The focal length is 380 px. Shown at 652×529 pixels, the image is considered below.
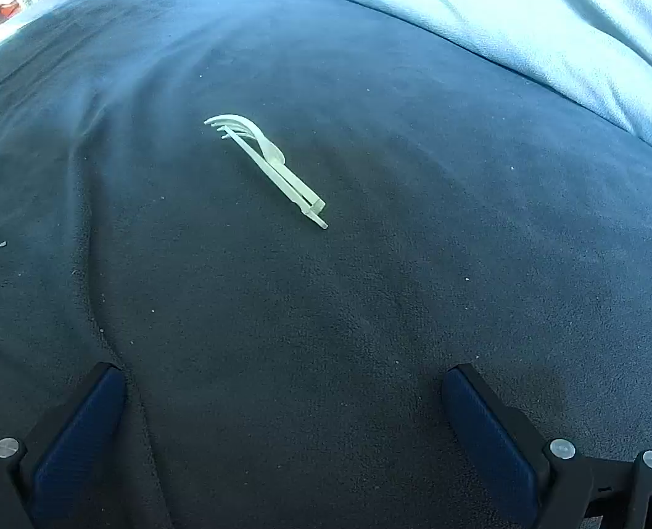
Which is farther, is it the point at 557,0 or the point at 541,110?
the point at 557,0

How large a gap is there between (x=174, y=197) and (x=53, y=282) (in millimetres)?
58

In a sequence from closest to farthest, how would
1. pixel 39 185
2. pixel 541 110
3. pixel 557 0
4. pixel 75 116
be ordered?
pixel 39 185 → pixel 75 116 → pixel 541 110 → pixel 557 0

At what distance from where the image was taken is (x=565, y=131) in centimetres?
19.3

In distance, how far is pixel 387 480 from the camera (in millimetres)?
83

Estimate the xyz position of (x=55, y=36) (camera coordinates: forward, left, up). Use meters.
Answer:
(0.313, 0.323, 0.282)

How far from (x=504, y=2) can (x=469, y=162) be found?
8.75 inches

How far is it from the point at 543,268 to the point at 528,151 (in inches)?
3.16

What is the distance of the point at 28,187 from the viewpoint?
5.59 inches

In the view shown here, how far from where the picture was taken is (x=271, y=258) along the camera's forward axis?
0.123 m

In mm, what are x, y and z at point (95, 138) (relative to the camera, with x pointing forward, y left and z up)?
(164, 118, 66)

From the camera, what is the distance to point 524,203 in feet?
0.487

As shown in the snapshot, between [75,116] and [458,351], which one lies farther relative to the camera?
[75,116]

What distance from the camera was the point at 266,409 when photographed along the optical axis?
0.093m

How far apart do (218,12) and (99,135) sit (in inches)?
8.81

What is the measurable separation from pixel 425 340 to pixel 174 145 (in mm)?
135

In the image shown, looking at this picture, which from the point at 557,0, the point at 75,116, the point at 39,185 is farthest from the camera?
the point at 557,0

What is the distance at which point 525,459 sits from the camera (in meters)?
0.063

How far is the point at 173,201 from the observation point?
0.136 metres

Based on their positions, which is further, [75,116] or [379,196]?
[75,116]

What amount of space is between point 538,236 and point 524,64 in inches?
7.74

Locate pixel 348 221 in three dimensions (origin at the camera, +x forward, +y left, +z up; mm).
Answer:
(135, -8, 15)

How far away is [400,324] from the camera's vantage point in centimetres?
11.1
